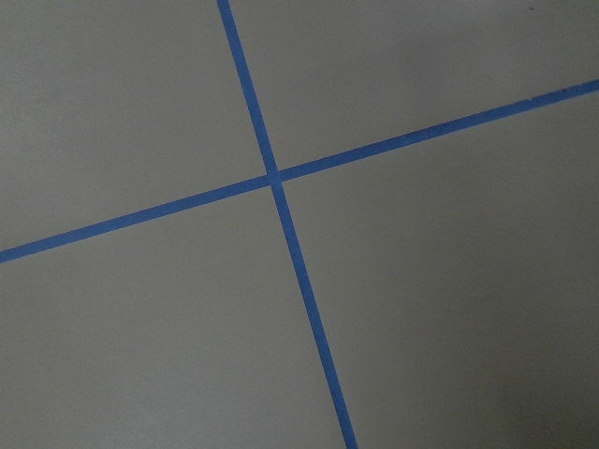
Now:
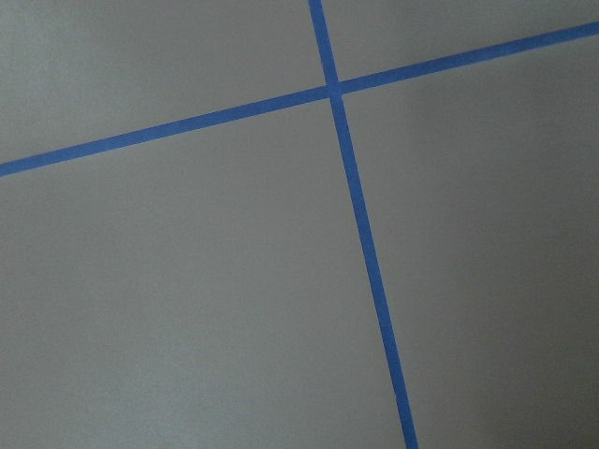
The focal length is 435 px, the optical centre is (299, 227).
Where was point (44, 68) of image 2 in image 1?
[10, 171]
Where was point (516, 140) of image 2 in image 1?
[439, 214]
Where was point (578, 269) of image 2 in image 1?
[504, 326]
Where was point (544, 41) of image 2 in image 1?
[456, 126]
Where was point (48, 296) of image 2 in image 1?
[20, 380]
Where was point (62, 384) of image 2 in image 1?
out of view
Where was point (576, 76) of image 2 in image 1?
[487, 155]
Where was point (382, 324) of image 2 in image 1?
[331, 387]
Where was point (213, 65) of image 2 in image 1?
[164, 162]
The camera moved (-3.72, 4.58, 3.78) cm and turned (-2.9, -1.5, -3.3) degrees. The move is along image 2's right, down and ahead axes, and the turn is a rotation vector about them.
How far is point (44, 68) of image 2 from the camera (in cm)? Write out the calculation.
Match in image 1: (10, 171)
Lens distortion: small
Corrected for the turn = (10, 171) rotated by (2.9, 1.5, 3.3) degrees = (28, 133)
Parallax in y = 133 - 68 = 65 px
Pixels from centre = 133 - 227 = -94 px
Depth = (focal length × move down - pixels from centre × move ahead) / parallax = (435 × 4.58 - (-94) × 3.78) / 65 = (1992.3 - (-355.32)) / 65 = 2347.62 / 65 = 36.1 cm
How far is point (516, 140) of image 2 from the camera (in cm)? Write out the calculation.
Match in image 1: (439, 214)
Lens distortion: small
Corrected for the turn = (439, 214) rotated by (2.9, 1.5, 3.3) degrees = (453, 200)
Parallax in x = 453 - 516 = -63 px
Pixels from centre = 453 - 299 = 154 px
Depth = (focal length × move right - pixels from centre × move ahead) / parallax = (435 × (-3.72) - 154 × 3.78) / (-63) = (-1618.2 - 582.12) / (-63) = -2200.32 / (-63) = 34.9 cm
